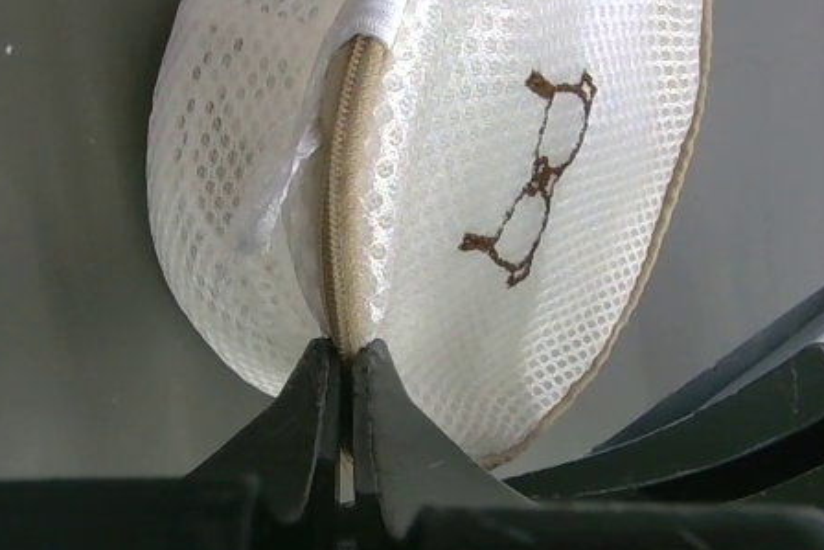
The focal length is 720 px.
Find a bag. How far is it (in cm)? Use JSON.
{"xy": [429, 107], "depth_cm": 14.2}
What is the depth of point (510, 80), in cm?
16.0
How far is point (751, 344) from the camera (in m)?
0.490
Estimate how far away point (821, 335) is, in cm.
56.4
